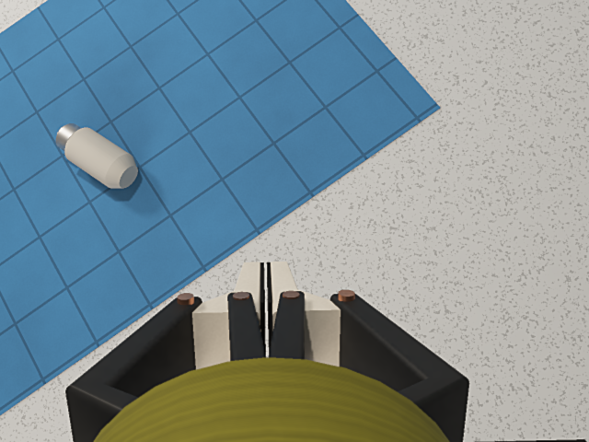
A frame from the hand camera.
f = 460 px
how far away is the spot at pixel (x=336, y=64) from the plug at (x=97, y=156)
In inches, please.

6.2

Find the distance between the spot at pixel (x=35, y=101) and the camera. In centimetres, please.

30.3

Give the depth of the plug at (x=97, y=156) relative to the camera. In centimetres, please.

26.4

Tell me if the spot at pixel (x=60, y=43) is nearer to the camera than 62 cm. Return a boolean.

True

